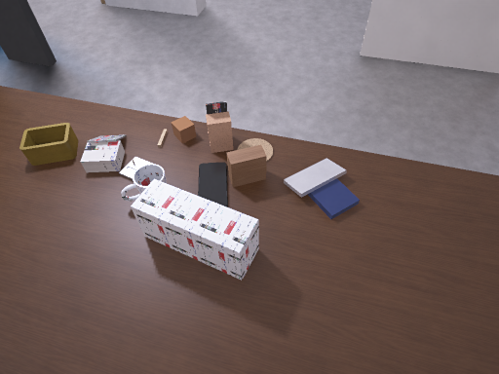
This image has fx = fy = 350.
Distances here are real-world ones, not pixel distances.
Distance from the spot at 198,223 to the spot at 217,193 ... 19 cm
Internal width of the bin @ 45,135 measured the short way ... 6 cm
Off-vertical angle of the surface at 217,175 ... 90 degrees
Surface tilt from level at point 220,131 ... 90 degrees
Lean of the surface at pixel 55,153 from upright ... 0 degrees
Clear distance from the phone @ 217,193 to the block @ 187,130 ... 10 cm
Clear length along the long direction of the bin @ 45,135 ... 10 cm
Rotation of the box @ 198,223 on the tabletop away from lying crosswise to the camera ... 26 degrees
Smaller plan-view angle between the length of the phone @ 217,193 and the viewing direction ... 2 degrees
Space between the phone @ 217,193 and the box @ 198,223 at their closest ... 3 cm
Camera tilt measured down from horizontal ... 50 degrees
